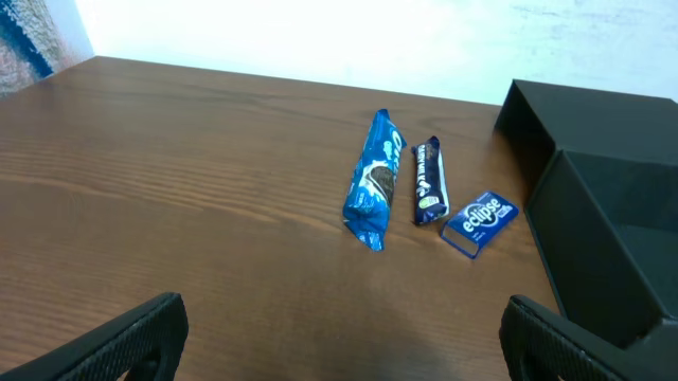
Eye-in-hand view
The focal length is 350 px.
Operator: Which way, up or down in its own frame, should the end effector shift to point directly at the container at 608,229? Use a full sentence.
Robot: In the tool frame, the vertical direction toward the container at 608,229 is down.
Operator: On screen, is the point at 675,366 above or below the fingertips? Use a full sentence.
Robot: The point at 675,366 appears below the fingertips in the camera image.
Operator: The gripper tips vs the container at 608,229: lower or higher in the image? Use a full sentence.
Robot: In the image, the gripper tips appear lower than the container at 608,229.
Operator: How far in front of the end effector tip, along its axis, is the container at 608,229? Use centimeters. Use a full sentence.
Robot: Along the tool axis, the container at 608,229 sits beyond the tool tip by 13.3 cm.
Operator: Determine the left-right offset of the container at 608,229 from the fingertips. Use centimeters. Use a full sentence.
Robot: The left/right displacement of the container at 608,229 relative to the tool tip is 18.8 cm right.
